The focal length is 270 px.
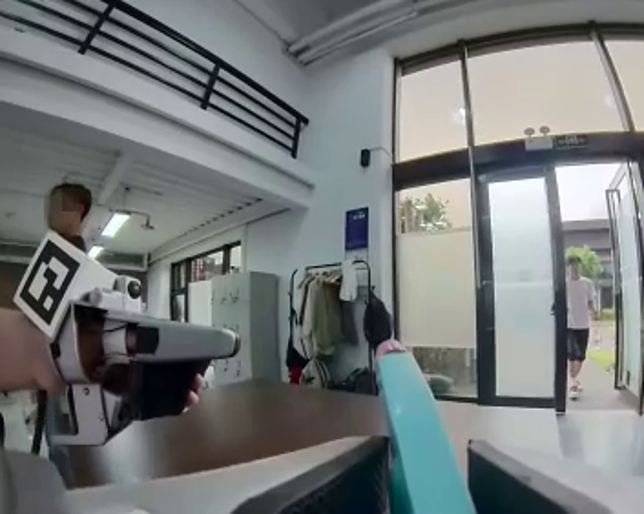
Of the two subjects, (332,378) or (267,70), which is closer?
(332,378)

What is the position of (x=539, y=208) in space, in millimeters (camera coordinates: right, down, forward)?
(1917, -536, 2018)

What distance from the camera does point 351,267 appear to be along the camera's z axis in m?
2.638

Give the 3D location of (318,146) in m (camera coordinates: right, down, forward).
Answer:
(-0.094, -1.377, 3.562)

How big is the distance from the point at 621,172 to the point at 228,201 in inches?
182.85

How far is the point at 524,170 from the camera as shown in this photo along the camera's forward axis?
2.146m

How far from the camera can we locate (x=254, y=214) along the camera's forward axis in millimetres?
4088

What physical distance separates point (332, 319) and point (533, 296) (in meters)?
1.871

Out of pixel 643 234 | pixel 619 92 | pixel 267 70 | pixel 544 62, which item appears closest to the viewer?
pixel 643 234

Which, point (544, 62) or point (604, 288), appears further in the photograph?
point (544, 62)

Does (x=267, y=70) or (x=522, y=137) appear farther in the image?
(x=267, y=70)

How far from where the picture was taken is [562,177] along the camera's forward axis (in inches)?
76.13

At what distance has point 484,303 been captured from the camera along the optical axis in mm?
2194

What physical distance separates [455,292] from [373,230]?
1.038 metres

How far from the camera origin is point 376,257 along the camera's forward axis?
273.1 centimetres

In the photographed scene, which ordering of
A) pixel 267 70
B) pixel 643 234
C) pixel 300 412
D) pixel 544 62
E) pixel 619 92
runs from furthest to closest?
1. pixel 267 70
2. pixel 544 62
3. pixel 619 92
4. pixel 643 234
5. pixel 300 412

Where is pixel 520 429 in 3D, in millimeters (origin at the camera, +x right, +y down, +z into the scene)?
(417, 386, 425)

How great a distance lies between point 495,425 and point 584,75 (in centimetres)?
353.6

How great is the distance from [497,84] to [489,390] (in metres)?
3.307

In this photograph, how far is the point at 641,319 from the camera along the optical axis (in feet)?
3.983

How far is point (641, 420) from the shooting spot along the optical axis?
95.6 cm

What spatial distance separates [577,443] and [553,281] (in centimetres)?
138.7

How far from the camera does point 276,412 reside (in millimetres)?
761
